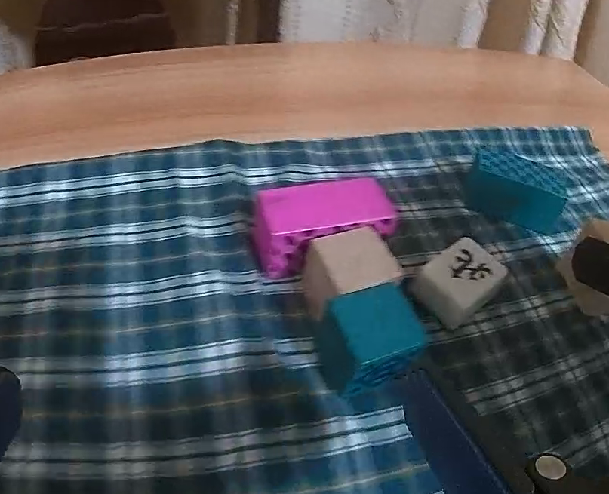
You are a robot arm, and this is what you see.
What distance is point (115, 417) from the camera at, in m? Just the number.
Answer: 0.152
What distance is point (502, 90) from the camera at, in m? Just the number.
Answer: 0.402
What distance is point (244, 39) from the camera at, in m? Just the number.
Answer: 0.567
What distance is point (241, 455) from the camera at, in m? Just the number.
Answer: 0.150
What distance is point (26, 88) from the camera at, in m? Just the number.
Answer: 0.320
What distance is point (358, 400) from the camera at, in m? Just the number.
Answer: 0.171
